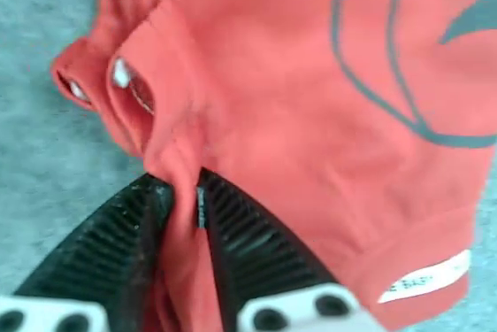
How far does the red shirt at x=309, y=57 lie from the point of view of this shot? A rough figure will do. 13 centimetres.
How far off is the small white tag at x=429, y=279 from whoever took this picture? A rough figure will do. 16 centimetres.
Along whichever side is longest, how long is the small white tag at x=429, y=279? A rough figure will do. 4 centimetres.
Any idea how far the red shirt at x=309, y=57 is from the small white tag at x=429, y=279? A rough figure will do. 11 centimetres.
